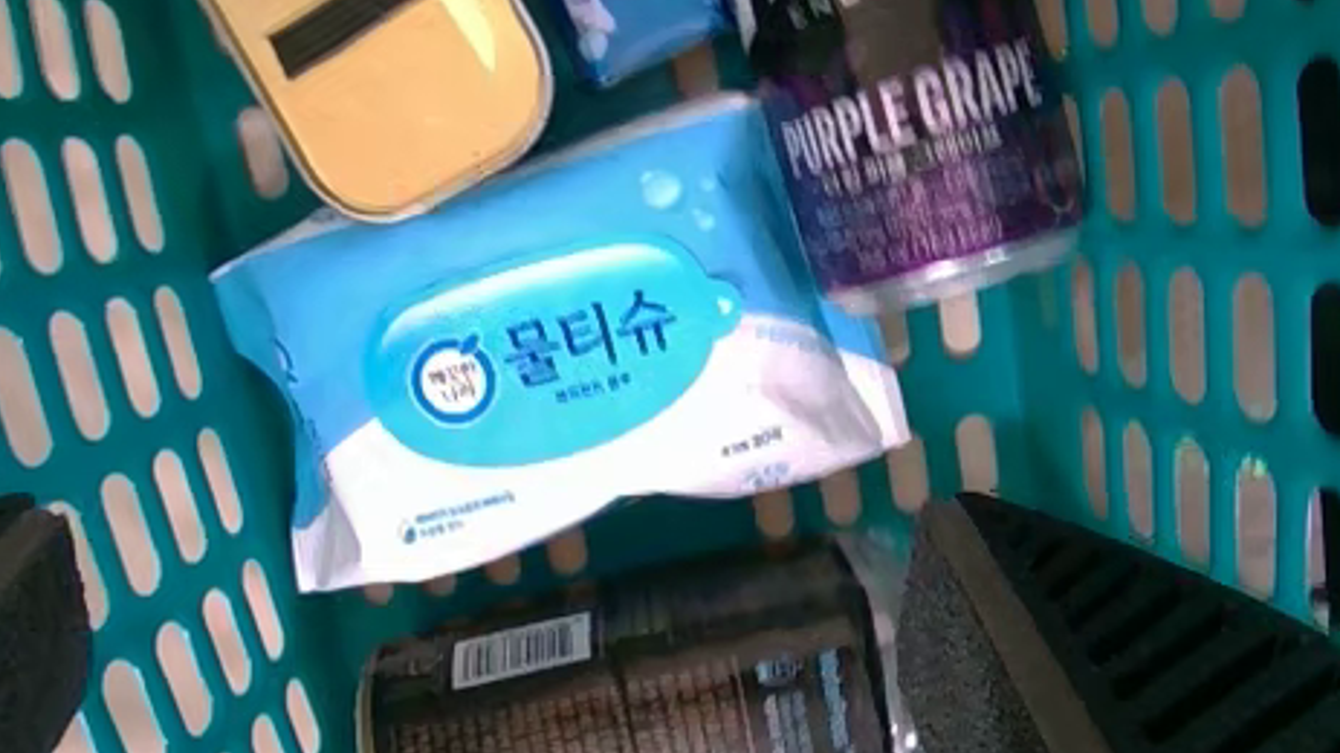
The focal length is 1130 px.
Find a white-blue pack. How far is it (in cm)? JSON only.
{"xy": [594, 331], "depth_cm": 24.4}
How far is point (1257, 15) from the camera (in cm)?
17.5
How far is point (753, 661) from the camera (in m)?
0.239
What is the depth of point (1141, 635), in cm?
9.2
